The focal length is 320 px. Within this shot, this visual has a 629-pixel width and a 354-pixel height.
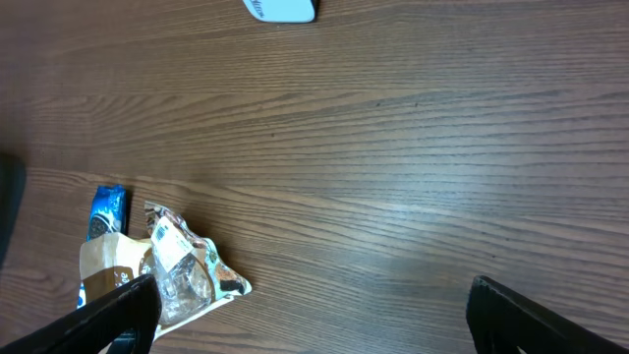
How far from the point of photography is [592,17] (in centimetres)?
29.0

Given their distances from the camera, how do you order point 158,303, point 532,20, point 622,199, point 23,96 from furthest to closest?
point 23,96, point 532,20, point 622,199, point 158,303

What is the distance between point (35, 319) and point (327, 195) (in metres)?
0.499

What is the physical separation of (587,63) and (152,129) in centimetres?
50.8

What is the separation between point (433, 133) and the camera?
32.3cm

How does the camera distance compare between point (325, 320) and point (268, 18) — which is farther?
point (268, 18)

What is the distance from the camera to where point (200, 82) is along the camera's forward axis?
43.8cm

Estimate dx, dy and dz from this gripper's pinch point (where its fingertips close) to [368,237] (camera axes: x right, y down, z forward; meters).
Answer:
(0.059, 0.030, 0.236)

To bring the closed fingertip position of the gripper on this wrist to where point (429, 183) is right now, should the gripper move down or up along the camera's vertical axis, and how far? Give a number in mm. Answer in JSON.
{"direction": "up", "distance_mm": 27}

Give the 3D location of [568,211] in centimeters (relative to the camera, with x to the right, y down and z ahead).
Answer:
(22.4, 3.2, 27.5)

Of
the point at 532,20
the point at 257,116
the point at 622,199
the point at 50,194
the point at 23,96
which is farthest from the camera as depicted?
the point at 23,96

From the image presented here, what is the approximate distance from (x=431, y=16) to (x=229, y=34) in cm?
25.9

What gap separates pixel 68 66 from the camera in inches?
21.44

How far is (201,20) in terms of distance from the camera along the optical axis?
453 millimetres

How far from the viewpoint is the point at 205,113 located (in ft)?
1.399

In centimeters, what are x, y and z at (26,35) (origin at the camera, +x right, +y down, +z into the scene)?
(-54.3, -26.5, 60.2)

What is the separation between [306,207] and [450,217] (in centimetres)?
15.0

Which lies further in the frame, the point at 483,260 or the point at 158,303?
the point at 483,260

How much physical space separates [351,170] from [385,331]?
0.543 feet

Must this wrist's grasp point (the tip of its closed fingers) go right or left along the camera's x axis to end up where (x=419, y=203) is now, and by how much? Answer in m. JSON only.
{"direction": "right", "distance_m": 0.108}

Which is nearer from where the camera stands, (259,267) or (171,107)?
(259,267)

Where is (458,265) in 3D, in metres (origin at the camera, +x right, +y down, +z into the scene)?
(0.138, 0.084, 0.298)

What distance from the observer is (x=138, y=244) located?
38.0 cm

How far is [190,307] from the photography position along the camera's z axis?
35.8 cm

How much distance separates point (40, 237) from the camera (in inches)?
19.88

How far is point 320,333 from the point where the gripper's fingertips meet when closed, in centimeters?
27.2

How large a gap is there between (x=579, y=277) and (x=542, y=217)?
5.5cm
